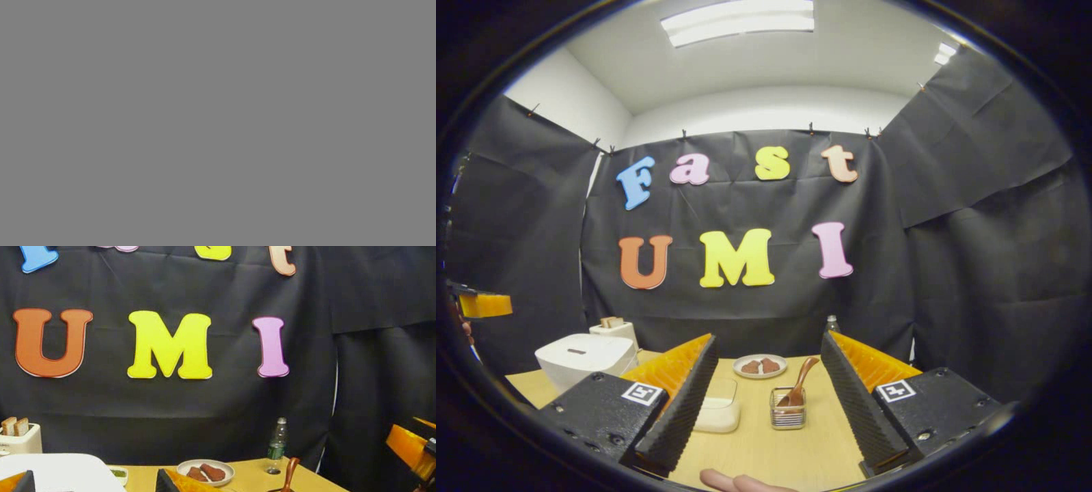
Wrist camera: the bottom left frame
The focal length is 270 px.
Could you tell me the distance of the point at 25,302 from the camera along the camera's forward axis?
2.449ft

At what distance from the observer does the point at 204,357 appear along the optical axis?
1028 mm

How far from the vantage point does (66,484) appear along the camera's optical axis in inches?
12.74

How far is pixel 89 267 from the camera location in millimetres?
839

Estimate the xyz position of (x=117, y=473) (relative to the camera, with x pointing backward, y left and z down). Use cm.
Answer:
(-72.5, 29.1, 38.6)

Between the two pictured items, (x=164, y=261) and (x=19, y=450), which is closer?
(x=19, y=450)

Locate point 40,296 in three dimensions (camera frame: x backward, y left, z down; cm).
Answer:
(-77.1, 64.0, -32.0)

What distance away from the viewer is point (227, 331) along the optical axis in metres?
1.06

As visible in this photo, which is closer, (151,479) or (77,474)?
(77,474)

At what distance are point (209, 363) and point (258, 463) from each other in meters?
0.49

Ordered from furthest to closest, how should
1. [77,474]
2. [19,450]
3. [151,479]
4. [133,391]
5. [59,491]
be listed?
[133,391]
[151,479]
[19,450]
[77,474]
[59,491]

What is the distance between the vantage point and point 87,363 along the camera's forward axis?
0.85m

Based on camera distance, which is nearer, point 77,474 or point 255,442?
point 77,474

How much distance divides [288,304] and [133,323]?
68.7 cm

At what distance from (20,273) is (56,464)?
0.87 meters

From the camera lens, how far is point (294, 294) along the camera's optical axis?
1.12 meters

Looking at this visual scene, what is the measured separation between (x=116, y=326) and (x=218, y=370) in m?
0.45

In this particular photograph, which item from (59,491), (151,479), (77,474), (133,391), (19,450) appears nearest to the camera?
(59,491)

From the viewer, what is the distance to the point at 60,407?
2.608ft

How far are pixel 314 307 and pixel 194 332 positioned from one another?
605 millimetres

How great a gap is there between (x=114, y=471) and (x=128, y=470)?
60 mm

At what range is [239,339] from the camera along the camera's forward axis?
108.1 centimetres

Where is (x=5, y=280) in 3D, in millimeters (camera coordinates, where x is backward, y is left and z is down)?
(-701, 783, -411)
